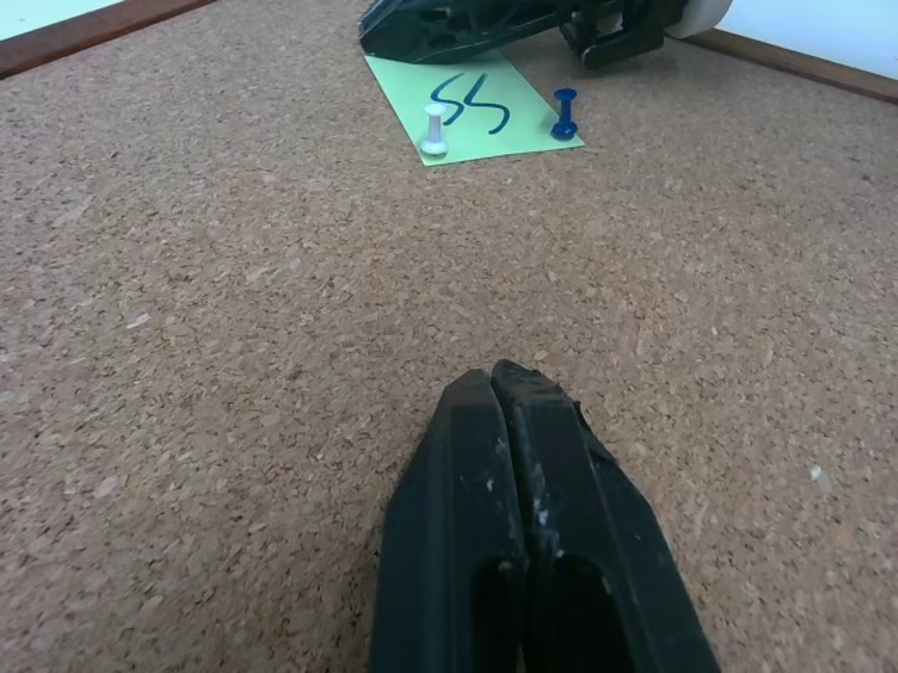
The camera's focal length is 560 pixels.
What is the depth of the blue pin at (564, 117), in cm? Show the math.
True size ≈ 1.5 cm
Edges: (564, 89), (564, 139)
Apparent size = 139 - 89 = 50 px
Depth = focal length × true size / apparent size = 560 × 1.5 / 50 = 16.8 cm
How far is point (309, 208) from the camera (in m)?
0.14
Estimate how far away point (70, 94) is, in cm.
16.3
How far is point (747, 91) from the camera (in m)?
0.20
